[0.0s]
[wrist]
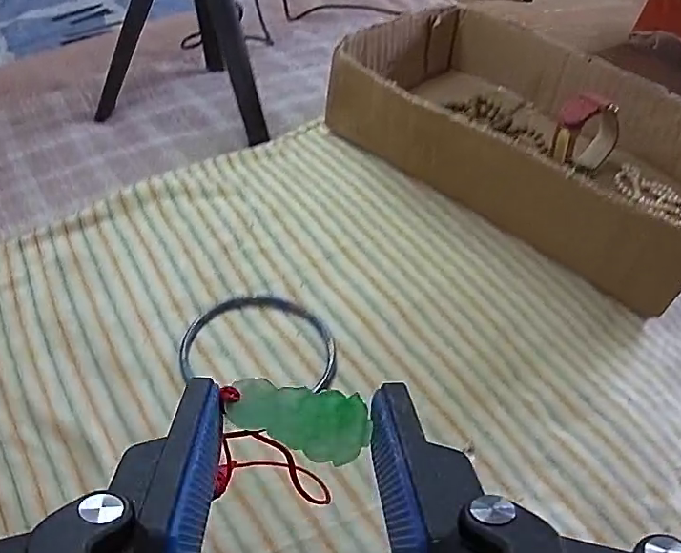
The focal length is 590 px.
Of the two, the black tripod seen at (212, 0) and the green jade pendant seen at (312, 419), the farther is the black tripod.
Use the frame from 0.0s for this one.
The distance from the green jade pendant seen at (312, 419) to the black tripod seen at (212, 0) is 0.310 m.
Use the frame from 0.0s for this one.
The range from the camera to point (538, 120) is 0.437 m.
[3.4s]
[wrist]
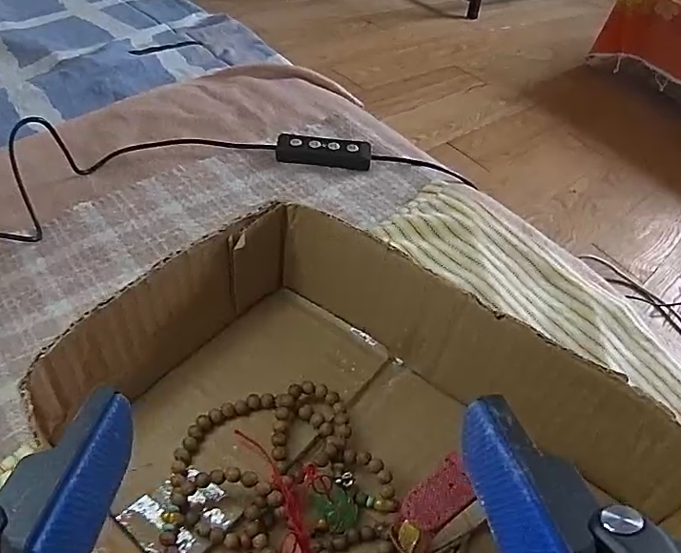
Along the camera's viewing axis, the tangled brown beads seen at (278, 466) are 0.246 m out.
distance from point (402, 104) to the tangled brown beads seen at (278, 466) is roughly 1.042 m
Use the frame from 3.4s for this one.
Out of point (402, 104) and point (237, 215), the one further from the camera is point (402, 104).
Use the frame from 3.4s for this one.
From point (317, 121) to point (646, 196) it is 0.863 m.
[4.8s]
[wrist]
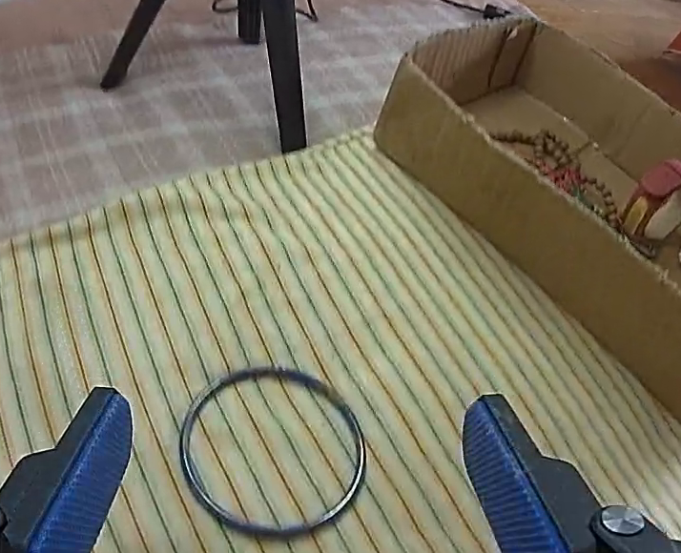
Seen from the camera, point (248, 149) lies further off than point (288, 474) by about 0.115 m.
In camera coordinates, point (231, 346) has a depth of 0.237 m.
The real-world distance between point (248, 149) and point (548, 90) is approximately 0.233 m.
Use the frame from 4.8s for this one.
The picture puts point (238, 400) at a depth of 0.222 m.
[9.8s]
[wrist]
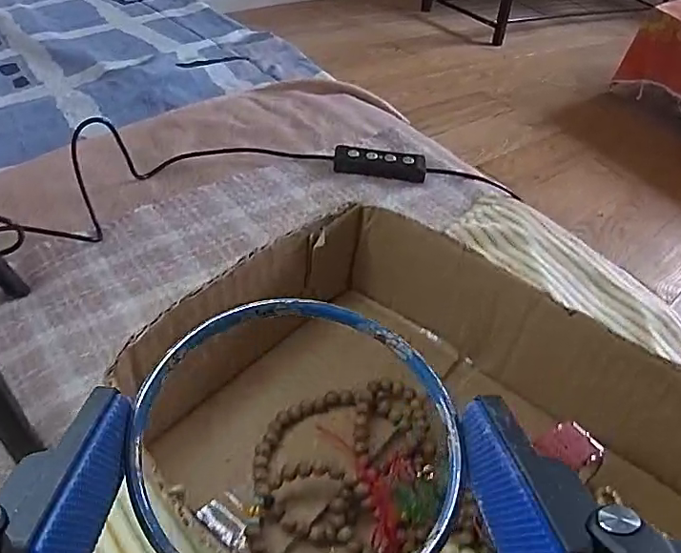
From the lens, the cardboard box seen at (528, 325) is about 0.274 m away.
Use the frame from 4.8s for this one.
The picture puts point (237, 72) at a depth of 0.368 m.
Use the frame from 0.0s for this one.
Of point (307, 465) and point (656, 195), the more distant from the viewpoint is point (656, 195).
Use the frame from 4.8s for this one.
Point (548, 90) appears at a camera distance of 0.404 m.
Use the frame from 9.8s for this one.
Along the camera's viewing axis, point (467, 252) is 0.280 m out.
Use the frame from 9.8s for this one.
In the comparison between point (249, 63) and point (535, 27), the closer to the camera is point (249, 63).
